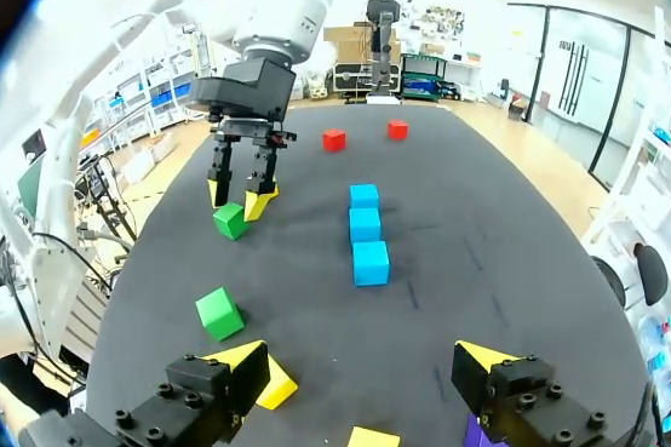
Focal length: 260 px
Is the blue cube at pixel [371, 257] too wide to go between the gripper's fingers at their full opening of 6.1 cm?
A: Yes
B: No
B: No
If the blue cube at pixel [371, 257] were slid to the red cube at pixel [333, 139], which way would it move in the image, down or up?
A: up
B: down
A: up
In the photo, compared with the green cube at pixel [218, 313], is the red cube at pixel [333, 139] down or up?
A: down
B: up
B: up
Which way, closer to the camera or farther from it, must the red cube at pixel [333, 139] be carried to arrive at the blue cube at pixel [371, 257]?
A: farther
B: closer
B: closer
From the camera's view, compared with the green cube at pixel [218, 313], is the blue cube at pixel [371, 257] right or left?
A: right
B: left
A: right
The green cube at pixel [218, 313] is fixed in place; which horizontal direction should the red cube at pixel [333, 139] be shifted to reach it?
A: right
B: left
B: left
